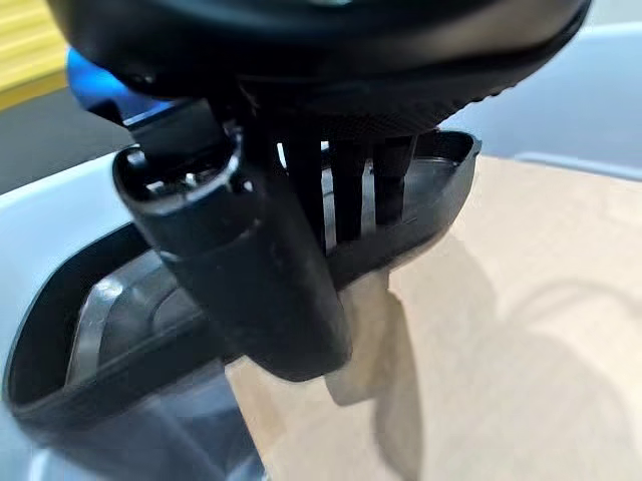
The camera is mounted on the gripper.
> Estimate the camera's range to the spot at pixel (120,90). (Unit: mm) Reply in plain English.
The estimated depth of the spot at pixel (120,90) from the camera is 51 millimeters.
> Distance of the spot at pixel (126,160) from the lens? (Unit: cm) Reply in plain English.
The spot at pixel (126,160) has a depth from the camera of 5.6 centimeters.
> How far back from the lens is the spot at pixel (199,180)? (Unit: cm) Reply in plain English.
Looking through the camera, the spot at pixel (199,180) is about 5.2 centimeters away.
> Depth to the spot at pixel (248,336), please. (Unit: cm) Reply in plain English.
The distance between the lens and the spot at pixel (248,336) is 7.1 centimeters.
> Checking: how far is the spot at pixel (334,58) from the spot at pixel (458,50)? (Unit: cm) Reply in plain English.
distance from the spot at pixel (334,58) to the spot at pixel (458,50) is roughly 2.0 centimeters
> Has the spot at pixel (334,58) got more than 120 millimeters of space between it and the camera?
Nope
